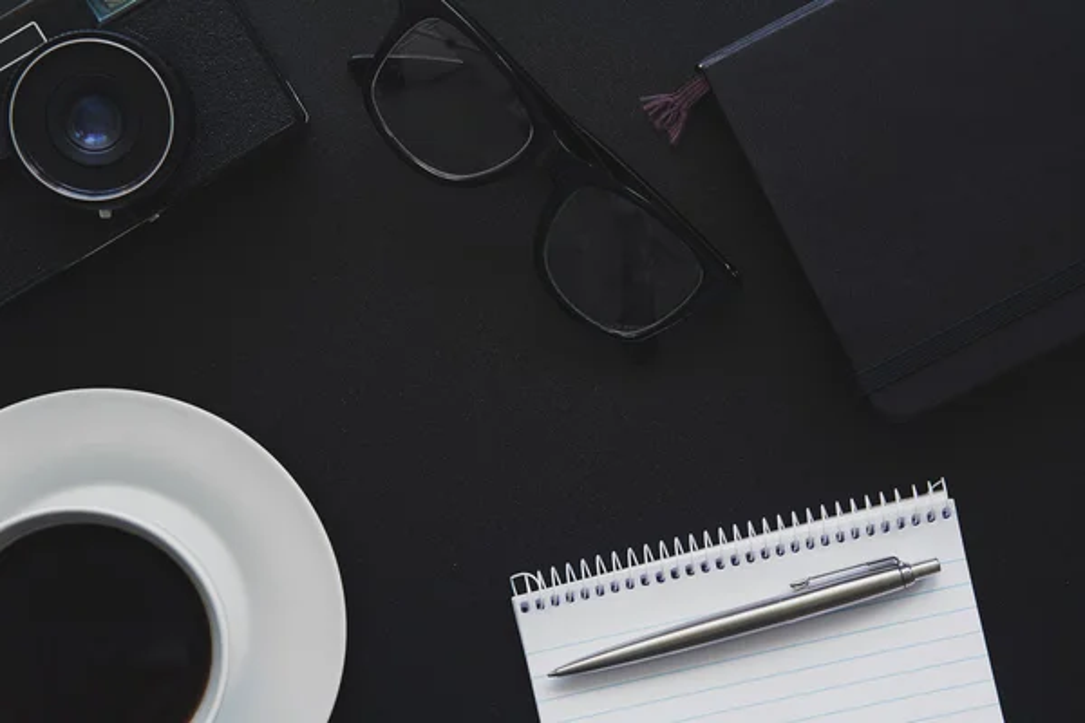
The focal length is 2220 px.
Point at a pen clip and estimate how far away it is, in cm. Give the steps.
Location: (849, 573)
Edge pixels: (792, 586), (899, 561)
Apparent size = √((899 − 792)² + (586 − 561)²) = 110 px
True size ≈ 3.6 cm
Distance from the camera = focal length × true size ÷ apparent size = 2220 × 3.6 ÷ 110 = 72.7 cm
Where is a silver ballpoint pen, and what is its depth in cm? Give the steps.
Location: (767, 611)
Edge pixels: (550, 676), (937, 561)
Apparent size = √((937 − 550)² + (676 − 561)²) = 404 px
True size ≈ 13.1 cm
Distance from the camera = focal length × true size ÷ apparent size = 2220 × 13.1 ÷ 404 = 72.0 cm
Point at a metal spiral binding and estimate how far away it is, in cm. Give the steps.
Location: (731, 548)
Edge pixels: (514, 595), (948, 501)
Apparent size = √((948 − 514)² + (595 − 501)²) = 444 px
True size ≈ 14.6 cm
Distance from the camera = focal length × true size ÷ apparent size = 2220 × 14.6 ÷ 444 = 73.0 cm
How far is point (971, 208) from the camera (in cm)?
70.5
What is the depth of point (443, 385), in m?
0.73
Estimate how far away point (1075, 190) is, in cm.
70.3
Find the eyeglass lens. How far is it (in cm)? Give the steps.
Location: (449, 103)
Edge pixels: (395, 46), (505, 163)
Apparent size = √((505 − 395)² + (163 − 46)²) = 161 px
True size ≈ 5.2 cm
Distance from the camera = focal length × true size ÷ apparent size = 2220 × 5.2 ÷ 161 = 71.7 cm
